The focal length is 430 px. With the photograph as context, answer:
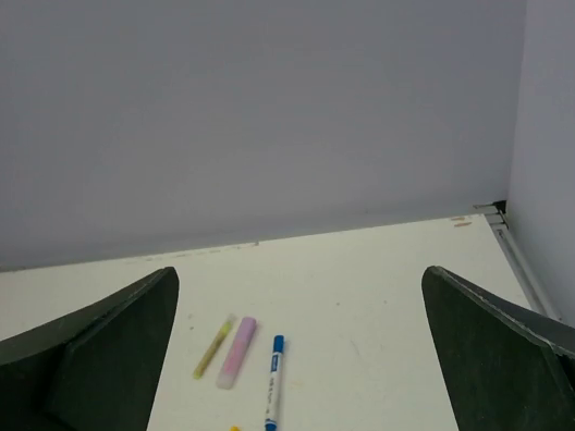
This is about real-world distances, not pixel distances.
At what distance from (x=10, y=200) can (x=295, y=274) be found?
24.59 inches

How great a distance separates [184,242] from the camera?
941 millimetres

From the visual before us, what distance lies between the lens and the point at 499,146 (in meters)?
0.76

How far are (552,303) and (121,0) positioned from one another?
2.638ft

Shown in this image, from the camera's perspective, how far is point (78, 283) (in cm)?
89.0

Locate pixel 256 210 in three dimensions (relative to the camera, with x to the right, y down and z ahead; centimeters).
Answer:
(-6.3, -1.0, 87.7)

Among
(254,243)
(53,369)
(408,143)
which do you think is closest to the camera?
(53,369)

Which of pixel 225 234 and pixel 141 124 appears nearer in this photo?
pixel 141 124

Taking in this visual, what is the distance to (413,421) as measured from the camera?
52.6 cm

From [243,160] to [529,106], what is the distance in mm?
500

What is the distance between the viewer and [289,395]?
59.1cm

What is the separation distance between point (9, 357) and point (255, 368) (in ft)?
1.97

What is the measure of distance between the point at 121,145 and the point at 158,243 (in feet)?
0.79

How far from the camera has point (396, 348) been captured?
61.1 cm

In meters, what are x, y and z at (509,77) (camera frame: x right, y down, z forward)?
(0.368, -0.229, 0.689)

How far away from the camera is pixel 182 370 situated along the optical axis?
2.169 feet

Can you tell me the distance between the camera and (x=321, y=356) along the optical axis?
2.066 feet

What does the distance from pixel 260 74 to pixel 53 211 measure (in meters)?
0.54

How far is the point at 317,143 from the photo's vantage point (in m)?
0.78

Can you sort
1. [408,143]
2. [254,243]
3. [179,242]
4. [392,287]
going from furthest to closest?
[179,242] > [254,243] > [408,143] > [392,287]

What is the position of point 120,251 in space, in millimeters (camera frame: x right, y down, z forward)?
(-369, 80, 960)

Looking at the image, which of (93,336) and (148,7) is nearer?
(93,336)

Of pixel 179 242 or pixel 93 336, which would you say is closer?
pixel 93 336
